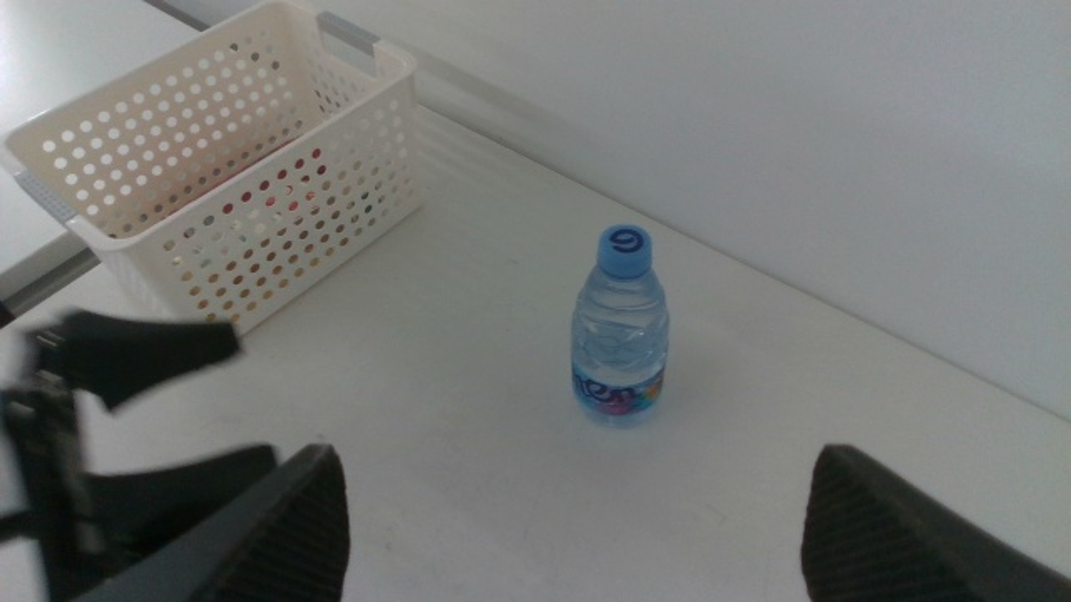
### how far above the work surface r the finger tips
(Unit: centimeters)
36.8

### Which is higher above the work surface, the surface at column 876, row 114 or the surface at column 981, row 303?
surface at column 876, row 114

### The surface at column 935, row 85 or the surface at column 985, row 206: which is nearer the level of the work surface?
surface at column 985, row 206

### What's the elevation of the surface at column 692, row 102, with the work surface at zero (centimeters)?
12.6

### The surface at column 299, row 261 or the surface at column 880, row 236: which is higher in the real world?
surface at column 880, row 236

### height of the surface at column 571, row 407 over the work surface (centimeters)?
0.0

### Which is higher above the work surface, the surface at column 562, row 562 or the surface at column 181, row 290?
surface at column 181, row 290

